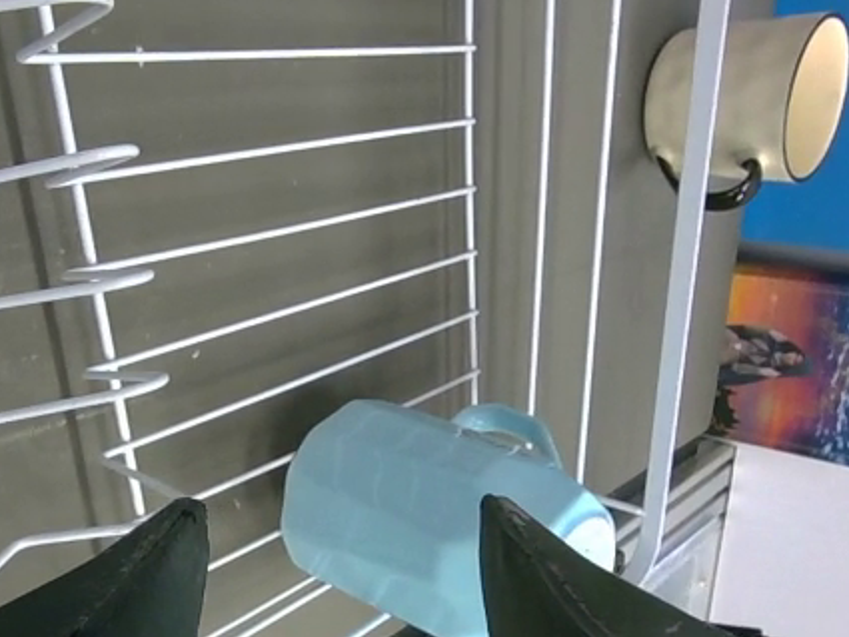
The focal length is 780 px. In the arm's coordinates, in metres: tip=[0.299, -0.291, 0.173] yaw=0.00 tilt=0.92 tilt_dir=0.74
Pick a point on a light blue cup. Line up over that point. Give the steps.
Light blue cup: pixel (390, 482)
Where the gripper would land: (22, 375)
Error right in the picture ≈ 0.100 m
Error up in the picture ≈ -0.045 m
Picture right, in the arm's axes = (cos(yaw), sin(yaw)) = (cos(0.00), sin(0.00)) = (1.000, 0.000)
Picture up, in the arm's axes = (-sin(yaw), cos(yaw)) = (0.000, 1.000)
Move = error right · picture right + error up · picture up = 0.100 · (1.000, 0.000) + (-0.045) · (0.000, 1.000) = (0.100, -0.045) m
Goal = tip + move = (0.299, -0.291) + (0.100, -0.045) = (0.399, -0.336) m
Length of the move = √(0.100² + (-0.045)²) = 0.110 m
Lined up before moving (within 0.02 m)? 0.110 ≥ 0.02, so no
